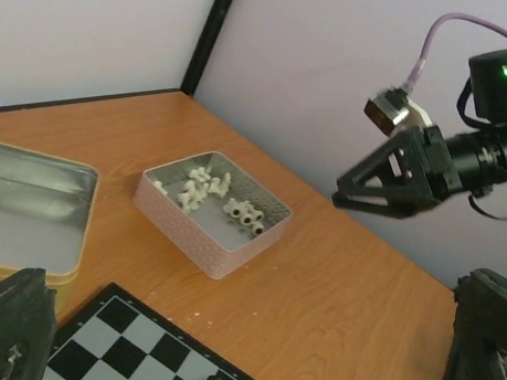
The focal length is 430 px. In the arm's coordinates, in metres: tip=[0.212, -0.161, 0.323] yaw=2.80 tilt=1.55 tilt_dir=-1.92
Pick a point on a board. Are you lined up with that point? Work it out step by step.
Board: at (118, 354)
Spot straight below the gripper: below the picture
Offset right in the picture ≈ -0.008 m
Offset up in the picture ≈ 0.195 m
Picture right, in the arm's axes = (cos(yaw), sin(yaw)) = (cos(2.80), sin(2.80)) = (-0.942, 0.335)
Picture up, in the arm's axes = (-sin(yaw), cos(yaw)) = (-0.335, -0.942)
Move = offset right × picture right + offset up × picture up = -0.008 × (-0.942, 0.335) + 0.195 × (-0.335, -0.942) = (-0.058, -0.186) m
New position = tip + move = (0.212, -0.161) + (-0.058, -0.186) = (0.154, -0.347) m
Distance to move = √((-0.058)² + (-0.186)²) = 0.195 m
Lined up (within 0.02 m)? 0.195 ≥ 0.02, so no
